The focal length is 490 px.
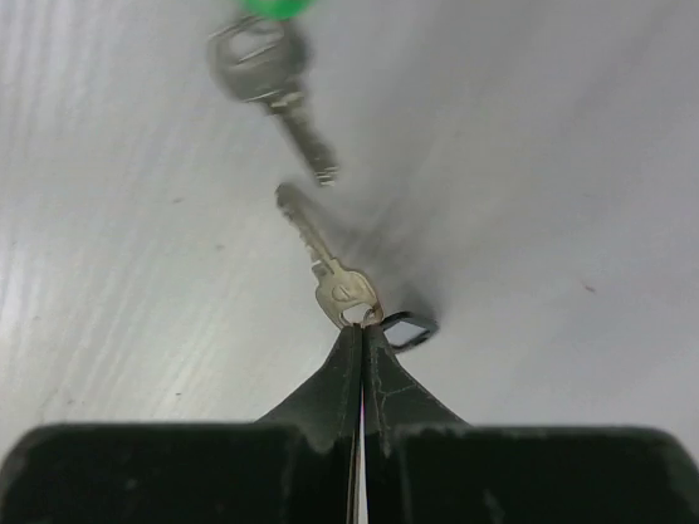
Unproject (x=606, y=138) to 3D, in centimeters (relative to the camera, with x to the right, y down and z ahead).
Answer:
(8.4, -4.0, 15.7)

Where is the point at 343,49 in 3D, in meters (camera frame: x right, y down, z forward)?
(-0.001, -0.057, 0.134)

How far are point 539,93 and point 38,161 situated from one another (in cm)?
14.8

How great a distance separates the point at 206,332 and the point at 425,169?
3.95 inches

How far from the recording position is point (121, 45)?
0.423 feet

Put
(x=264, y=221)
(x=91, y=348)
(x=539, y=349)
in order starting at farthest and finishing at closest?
(x=539, y=349) > (x=91, y=348) > (x=264, y=221)

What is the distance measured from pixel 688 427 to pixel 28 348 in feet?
1.065

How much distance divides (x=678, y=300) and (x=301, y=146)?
0.174m

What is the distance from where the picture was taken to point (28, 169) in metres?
0.144

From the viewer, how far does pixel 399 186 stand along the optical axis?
160mm

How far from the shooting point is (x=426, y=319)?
0.194 metres

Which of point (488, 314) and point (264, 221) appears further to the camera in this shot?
point (488, 314)

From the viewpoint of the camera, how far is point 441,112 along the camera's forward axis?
14.7cm

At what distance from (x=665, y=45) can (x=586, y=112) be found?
0.090 ft

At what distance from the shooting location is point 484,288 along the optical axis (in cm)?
18.8

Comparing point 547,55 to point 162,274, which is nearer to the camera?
point 547,55

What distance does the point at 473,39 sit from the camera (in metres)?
0.136

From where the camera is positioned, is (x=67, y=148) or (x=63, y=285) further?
(x=63, y=285)

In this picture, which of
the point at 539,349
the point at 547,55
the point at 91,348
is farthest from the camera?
the point at 539,349

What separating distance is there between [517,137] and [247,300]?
10.8 centimetres

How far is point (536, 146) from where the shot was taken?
0.156m

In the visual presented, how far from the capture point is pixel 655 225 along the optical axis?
0.179 meters

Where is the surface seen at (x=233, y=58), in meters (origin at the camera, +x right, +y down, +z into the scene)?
(-0.031, -0.054, 0.133)
